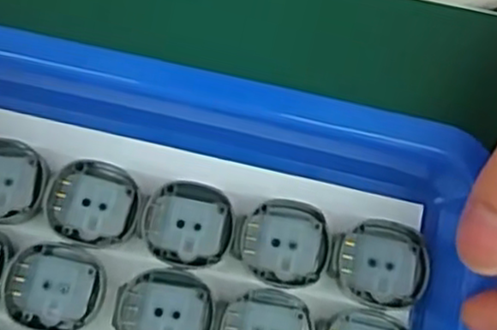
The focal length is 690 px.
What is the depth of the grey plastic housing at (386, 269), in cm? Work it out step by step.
Opposite edges: (332, 264), (428, 264)
Physical size ≈ 2.8 cm
Size in pixels = 428 - 332 = 96 px
Depth = focal length · physical size / size in pixels = 690 · 2.8 / 96 = 20.1 cm
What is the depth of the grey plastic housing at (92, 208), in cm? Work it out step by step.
Opposite edges: (46, 203), (138, 203)
Physical size ≈ 2.8 cm
Size in pixels = 138 - 46 = 92 px
Depth = focal length · physical size / size in pixels = 690 · 2.8 / 92 = 21.0 cm
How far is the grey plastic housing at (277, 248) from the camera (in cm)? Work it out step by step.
Opposite edges: (237, 243), (328, 243)
Physical size ≈ 2.7 cm
Size in pixels = 328 - 237 = 91 px
Depth = focal length · physical size / size in pixels = 690 · 2.7 / 91 = 20.5 cm
